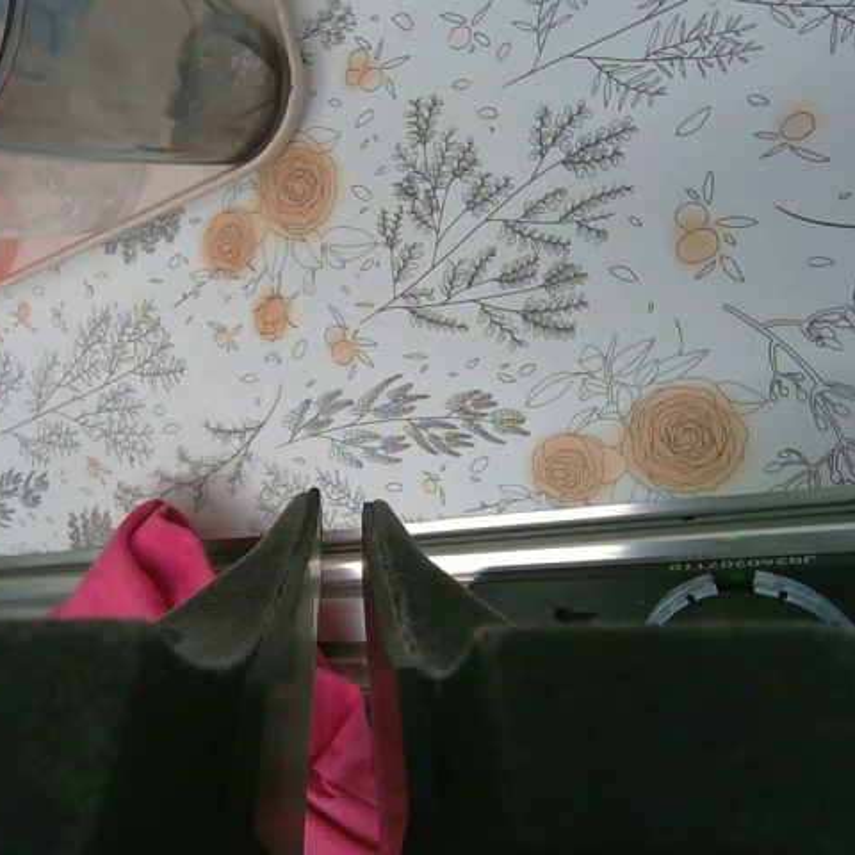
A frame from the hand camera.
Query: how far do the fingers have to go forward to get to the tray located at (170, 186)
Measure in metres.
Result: About 0.208 m
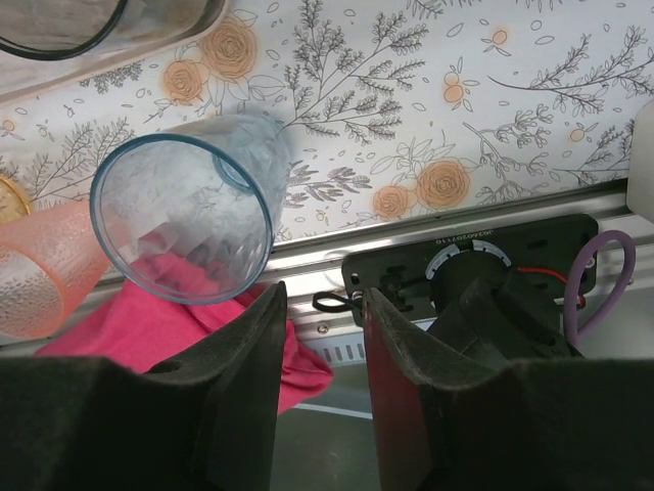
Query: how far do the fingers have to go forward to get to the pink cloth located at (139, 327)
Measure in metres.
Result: About 0.073 m
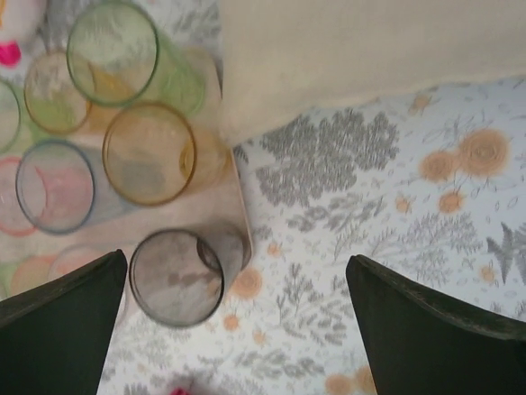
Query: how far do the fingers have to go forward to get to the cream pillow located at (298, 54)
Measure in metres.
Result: About 0.191 m
